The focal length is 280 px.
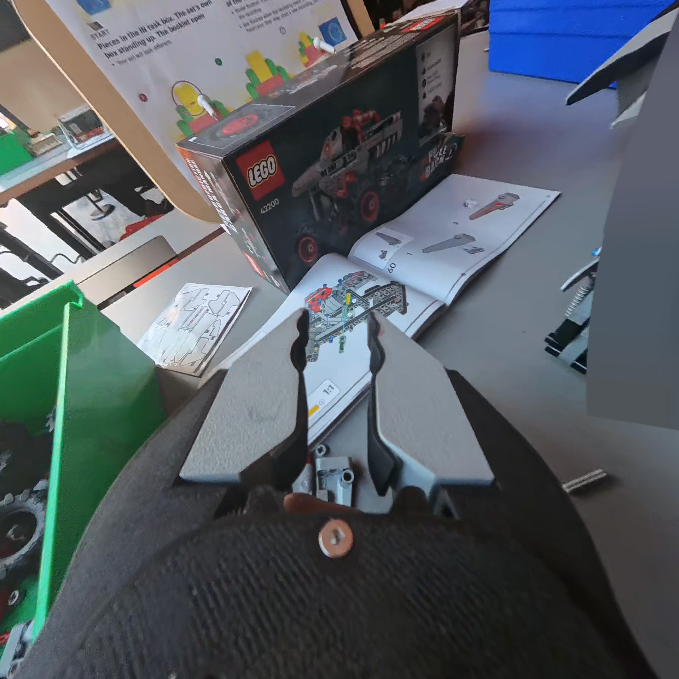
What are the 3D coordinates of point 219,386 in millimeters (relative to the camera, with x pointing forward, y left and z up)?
(87, 37, -14)

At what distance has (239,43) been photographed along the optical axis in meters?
0.296

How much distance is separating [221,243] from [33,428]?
0.287 m

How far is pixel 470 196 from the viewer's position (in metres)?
0.328

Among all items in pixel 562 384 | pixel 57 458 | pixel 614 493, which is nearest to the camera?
pixel 57 458

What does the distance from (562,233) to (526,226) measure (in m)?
0.030

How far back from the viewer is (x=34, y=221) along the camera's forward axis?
2.417 m

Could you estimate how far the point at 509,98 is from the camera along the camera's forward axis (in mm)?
445

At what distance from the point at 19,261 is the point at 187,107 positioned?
2791 millimetres

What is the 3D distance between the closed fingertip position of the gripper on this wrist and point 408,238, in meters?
0.183

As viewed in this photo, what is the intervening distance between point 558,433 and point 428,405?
148 mm

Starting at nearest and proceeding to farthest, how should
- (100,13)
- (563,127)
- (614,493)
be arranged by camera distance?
(614,493) → (100,13) → (563,127)

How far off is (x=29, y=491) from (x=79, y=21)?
37.6 centimetres

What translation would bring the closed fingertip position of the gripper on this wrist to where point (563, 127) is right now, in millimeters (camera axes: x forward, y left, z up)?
(209, -285, 254)

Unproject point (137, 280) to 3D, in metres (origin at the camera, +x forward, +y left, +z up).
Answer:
(0.408, 0.290, 0.084)

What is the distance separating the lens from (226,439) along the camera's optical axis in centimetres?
7.1

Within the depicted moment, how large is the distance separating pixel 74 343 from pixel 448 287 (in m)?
0.274

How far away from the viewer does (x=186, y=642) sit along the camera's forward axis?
1.54 inches

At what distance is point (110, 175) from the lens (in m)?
1.269

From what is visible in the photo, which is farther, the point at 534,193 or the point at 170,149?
the point at 534,193

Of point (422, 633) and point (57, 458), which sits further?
point (57, 458)

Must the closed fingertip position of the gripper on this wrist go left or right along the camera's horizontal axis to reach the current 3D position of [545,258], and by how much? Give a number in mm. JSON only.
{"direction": "right", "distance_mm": 182}

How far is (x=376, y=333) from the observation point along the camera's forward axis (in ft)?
0.373

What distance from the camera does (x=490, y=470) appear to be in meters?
0.064

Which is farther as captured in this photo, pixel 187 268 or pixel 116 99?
pixel 187 268

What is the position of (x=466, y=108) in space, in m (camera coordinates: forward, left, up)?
(0.463, -0.207, 0.375)

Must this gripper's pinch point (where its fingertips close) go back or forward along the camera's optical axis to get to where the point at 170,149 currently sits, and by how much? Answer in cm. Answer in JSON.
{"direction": "forward", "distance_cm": 12.9}
